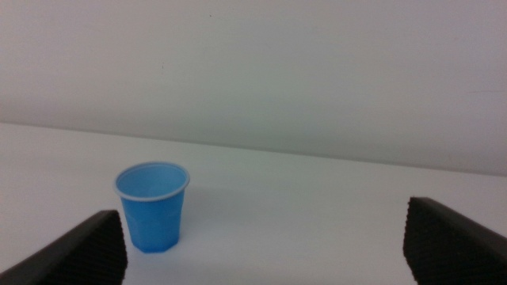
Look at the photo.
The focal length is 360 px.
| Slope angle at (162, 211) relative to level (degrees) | 83 |
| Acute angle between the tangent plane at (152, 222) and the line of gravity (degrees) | 9 |
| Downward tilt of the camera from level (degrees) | 25 |
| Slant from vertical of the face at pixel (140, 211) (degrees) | 8 |
